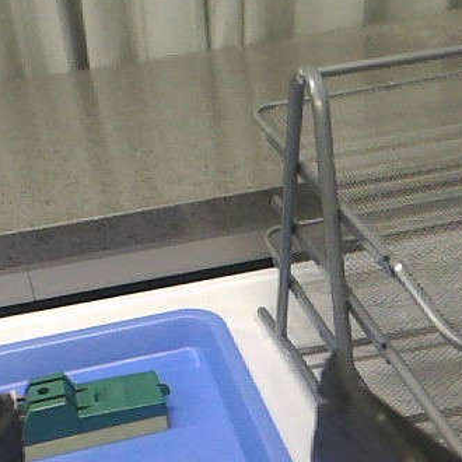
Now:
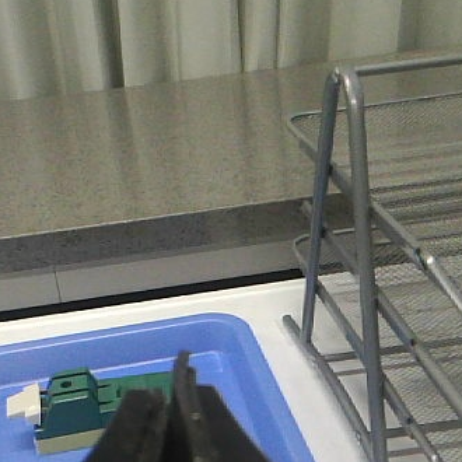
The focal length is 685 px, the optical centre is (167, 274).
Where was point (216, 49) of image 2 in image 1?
[182, 27]
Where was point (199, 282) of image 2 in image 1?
[173, 273]
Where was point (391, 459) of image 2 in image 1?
hidden
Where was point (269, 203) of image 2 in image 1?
[240, 194]
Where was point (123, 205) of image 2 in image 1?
[94, 199]
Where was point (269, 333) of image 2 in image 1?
[244, 327]
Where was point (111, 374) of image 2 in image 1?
[89, 375]
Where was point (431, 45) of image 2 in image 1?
[397, 15]
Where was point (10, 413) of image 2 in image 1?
out of view
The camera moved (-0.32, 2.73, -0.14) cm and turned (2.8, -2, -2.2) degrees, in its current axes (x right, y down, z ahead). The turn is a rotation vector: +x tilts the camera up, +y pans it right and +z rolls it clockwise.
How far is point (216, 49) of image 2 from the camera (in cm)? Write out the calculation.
Same point in image 1: (182, 27)
Lens distortion: small
Corrected for the turn = (182, 27) rotated by (-2.8, 2, 2.2) degrees = (214, 65)
Shift in y = 65 - 49 = 16 px
Pixels from centre = 65 - 274 = -209 px
Depth = (focal length * move down - pixels from centre * move ahead) / shift = (685 * 2.73 - (-209) * (-0.14)) / 16 = (1870.05 - 29.26) / 16 = 1840.79 / 16 = 115.0 cm
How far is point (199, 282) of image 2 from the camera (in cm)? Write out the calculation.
Same point in image 1: (173, 273)
Lens distortion: small
Corrected for the turn = (173, 273) rotated by (-2.8, 2, 2.2) degrees = (196, 307)
Shift in y = 307 - 282 = 25 px
Pixels from centre = 307 - 274 = 33 px
Depth = (focal length * move down - pixels from centre * move ahead) / shift = (685 * 2.73 - 33 * (-0.14)) / 25 = (1870.05 - (-4.62)) / 25 = 1874.67 / 25 = 75.0 cm
